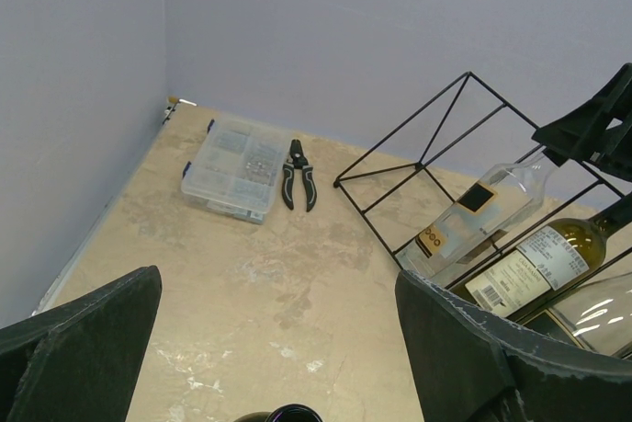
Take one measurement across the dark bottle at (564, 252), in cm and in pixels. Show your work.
Real size ≈ 7.1 cm
Opposite edges: (546, 225), (582, 277)
Size in the image = sqrt((582 - 546)^2 + (277 - 225)^2) = 63 px
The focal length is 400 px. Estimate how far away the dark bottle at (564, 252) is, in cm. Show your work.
Distance = focal length * real size / size in the image = 400 * 7.1 / 63 = 45.1 cm
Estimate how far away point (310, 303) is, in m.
0.539
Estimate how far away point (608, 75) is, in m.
0.645
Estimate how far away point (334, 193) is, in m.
0.690
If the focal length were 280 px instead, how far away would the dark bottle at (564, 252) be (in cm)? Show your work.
Distance = focal length * real size / size in the image = 280 * 7.1 / 63 = 31.6 cm
